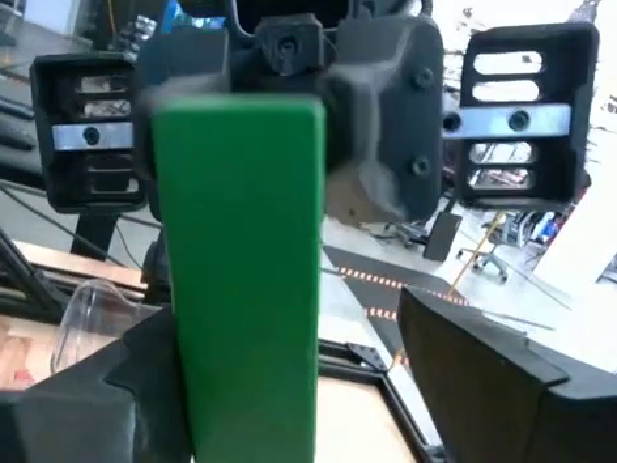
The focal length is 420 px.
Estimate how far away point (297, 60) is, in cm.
14.1
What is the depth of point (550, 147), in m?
0.14
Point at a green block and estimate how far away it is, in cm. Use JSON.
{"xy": [241, 149], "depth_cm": 6.2}
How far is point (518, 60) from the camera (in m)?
0.14
